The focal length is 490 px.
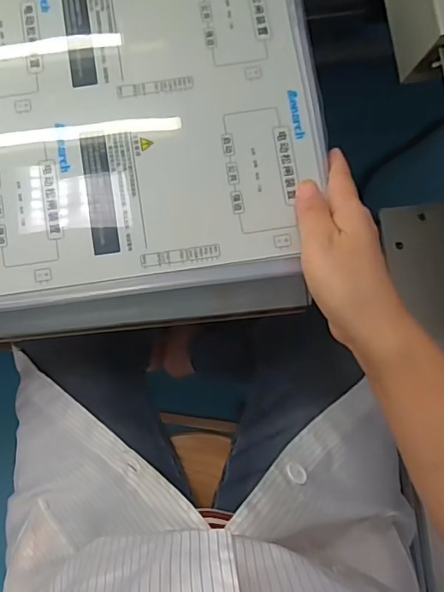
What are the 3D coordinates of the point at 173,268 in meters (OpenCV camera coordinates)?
(-0.040, -0.020, 0.364)

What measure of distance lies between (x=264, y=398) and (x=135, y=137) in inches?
13.40

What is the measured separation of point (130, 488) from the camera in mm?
414

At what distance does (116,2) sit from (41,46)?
7.1 centimetres

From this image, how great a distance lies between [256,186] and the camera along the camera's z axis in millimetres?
378

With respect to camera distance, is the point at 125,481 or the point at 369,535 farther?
the point at 369,535

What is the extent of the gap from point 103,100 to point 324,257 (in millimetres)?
208

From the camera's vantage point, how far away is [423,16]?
19.68 inches

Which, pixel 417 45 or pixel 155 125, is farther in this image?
pixel 417 45

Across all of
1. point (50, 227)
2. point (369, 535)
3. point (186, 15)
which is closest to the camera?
point (50, 227)

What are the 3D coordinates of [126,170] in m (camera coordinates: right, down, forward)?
(-0.076, -0.096, 0.366)

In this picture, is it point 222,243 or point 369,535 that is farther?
point 369,535

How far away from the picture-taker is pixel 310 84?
0.40 metres

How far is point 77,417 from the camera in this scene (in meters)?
0.45

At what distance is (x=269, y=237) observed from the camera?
0.37 metres

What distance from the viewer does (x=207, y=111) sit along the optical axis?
381mm

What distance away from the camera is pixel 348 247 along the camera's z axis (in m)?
0.32

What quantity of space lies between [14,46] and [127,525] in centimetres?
40.5

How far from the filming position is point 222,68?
38.8 cm

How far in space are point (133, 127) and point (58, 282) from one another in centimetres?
13.4

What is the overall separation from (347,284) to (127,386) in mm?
297

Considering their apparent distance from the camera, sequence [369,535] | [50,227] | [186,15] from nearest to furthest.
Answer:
1. [50,227]
2. [186,15]
3. [369,535]

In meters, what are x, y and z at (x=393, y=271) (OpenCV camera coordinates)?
(0.244, -0.035, 0.775)
